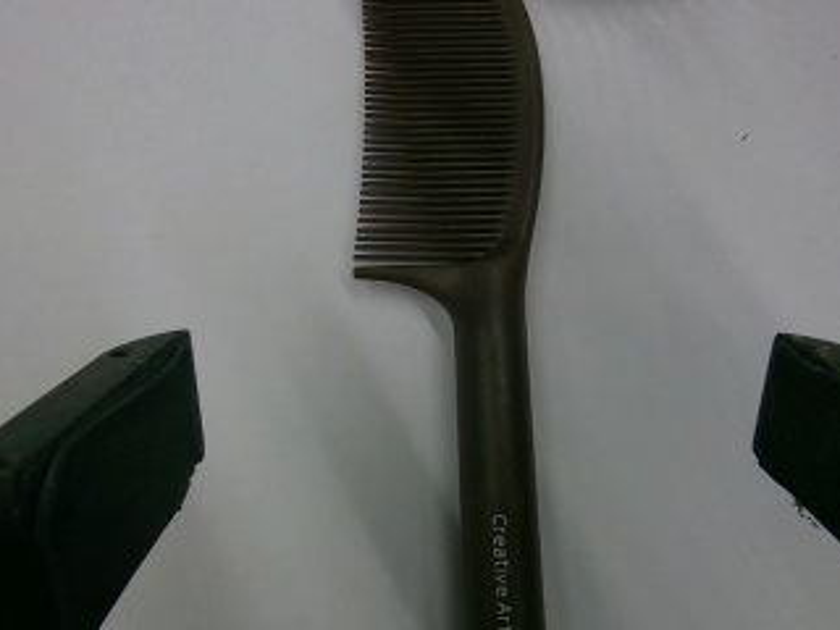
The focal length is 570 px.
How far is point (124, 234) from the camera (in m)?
0.152
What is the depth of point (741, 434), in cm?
15.5
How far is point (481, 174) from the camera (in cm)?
15.4
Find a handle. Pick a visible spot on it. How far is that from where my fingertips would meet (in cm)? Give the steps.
Where the fingertips would meet: at (472, 347), depth ~ 11.2 cm
Handle: at (492, 347), depth ~ 13.9 cm
Forward = object depth - fingertip depth = 13.9 - 11.2 = 2.7 cm
Right of the fingertips ~ 0.7 cm
Down from the fingertips ~ 0.2 cm
Straight-line distance = sqrt(forward**2 + right**2 + down**2) = sqrt(2.7**2 + 0.7**2 + 0.2**2) = 2.8 cm
